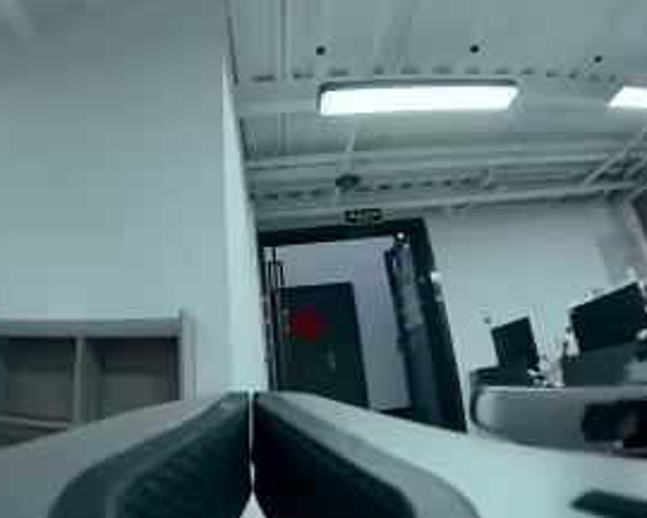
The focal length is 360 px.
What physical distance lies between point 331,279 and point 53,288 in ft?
11.534

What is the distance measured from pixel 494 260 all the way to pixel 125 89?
379.2cm

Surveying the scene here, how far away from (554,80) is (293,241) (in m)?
2.622

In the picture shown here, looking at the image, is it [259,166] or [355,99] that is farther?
[259,166]

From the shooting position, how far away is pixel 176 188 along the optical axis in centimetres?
102.2

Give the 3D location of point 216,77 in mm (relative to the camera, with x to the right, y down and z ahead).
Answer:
(-376, -669, 1183)

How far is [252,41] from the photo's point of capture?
1749 mm

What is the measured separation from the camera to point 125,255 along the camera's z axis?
936mm

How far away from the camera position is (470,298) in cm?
369.7

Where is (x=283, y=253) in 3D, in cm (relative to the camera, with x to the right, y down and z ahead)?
(-46.3, -6.7, 429.3)

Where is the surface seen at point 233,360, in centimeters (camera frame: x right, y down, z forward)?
(-22.5, 26.9, 91.1)

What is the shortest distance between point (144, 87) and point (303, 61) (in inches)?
44.10

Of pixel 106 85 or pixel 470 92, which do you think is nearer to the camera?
pixel 106 85

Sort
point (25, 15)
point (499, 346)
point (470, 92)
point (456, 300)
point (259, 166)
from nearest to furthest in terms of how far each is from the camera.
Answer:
point (25, 15)
point (470, 92)
point (259, 166)
point (499, 346)
point (456, 300)

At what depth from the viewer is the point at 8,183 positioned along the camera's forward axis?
3.132 ft

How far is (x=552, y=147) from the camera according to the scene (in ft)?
9.847

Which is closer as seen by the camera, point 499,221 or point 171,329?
point 171,329

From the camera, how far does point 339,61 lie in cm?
199.8

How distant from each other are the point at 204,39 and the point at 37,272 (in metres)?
1.102

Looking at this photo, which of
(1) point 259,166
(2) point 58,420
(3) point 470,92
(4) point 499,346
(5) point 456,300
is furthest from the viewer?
(5) point 456,300

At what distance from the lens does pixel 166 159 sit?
1050 mm

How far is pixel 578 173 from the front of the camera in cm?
379.1

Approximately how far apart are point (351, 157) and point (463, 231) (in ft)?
6.139
